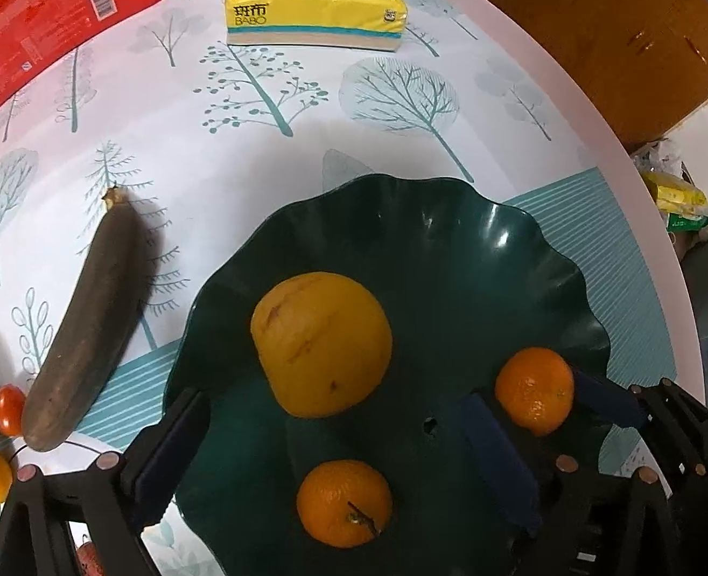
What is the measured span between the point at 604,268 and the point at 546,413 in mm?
154

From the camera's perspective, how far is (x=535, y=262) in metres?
0.168

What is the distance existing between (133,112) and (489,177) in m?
0.249

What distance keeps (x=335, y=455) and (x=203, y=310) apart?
8.6cm

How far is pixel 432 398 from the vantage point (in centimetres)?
15.1

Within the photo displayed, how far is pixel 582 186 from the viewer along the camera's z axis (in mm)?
225

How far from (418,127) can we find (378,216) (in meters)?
0.092

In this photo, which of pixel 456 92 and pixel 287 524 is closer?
pixel 287 524

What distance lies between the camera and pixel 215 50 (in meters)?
0.193

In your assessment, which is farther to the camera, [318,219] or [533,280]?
[533,280]

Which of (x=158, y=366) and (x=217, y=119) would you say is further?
(x=217, y=119)

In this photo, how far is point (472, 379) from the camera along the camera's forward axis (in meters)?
0.157

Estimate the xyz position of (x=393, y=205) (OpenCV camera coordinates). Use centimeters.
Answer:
(1.9, -4.0, 15.6)

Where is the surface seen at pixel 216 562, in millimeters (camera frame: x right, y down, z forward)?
(-68, 141, 115)

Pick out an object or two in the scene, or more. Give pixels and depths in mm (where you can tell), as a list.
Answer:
- small orange (344,502): 103 mm
- long dark cucumber-like fruit (89,325): 107 mm
- red pack (40,23)
- yellow tissue pack (315,7)
- big yellow citrus (323,344): 101 mm
- dark green wavy plate (444,238): 165 mm

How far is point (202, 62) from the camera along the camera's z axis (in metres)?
0.189

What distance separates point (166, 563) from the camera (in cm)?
10.8

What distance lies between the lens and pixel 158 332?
0.141 m
